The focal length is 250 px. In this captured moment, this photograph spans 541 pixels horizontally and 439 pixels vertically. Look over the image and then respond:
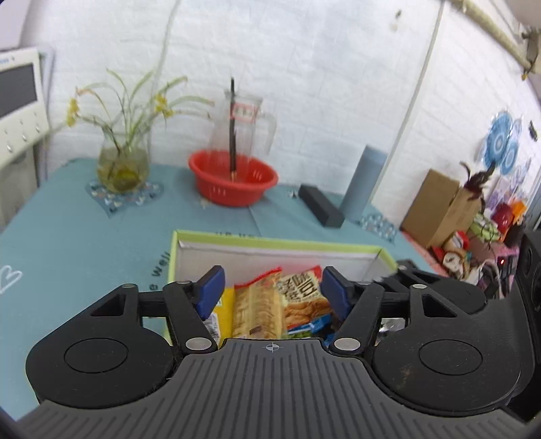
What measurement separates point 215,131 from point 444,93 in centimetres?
74.0

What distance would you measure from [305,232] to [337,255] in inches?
6.85

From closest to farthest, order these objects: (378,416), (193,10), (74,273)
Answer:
1. (378,416)
2. (74,273)
3. (193,10)

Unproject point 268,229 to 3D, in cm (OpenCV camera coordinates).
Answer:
(-1.2, 3.3, 46.8)

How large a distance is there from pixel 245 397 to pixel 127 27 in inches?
24.63

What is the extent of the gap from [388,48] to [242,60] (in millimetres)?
395

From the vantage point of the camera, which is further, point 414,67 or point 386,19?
point 414,67

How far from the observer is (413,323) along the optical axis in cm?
6.5

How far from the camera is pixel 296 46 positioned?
488 mm

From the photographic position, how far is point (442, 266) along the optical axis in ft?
2.31

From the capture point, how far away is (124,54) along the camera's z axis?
1.297ft

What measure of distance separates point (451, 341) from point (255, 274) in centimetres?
26.3

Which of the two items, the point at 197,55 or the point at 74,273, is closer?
the point at 74,273

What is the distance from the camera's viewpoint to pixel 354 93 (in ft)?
1.92

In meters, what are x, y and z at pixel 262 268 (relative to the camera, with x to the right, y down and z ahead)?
(-0.016, 0.068, 0.300)

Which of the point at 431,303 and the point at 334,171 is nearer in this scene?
the point at 431,303

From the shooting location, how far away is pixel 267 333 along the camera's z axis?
19.7 cm

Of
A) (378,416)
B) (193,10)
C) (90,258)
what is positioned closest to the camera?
(378,416)

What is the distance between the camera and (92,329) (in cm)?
5.6

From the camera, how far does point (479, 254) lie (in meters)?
0.68

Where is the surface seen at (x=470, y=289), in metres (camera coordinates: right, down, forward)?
(0.140, 0.056, 0.136)

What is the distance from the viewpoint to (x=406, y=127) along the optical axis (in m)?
0.67

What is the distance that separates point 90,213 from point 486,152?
1.40m
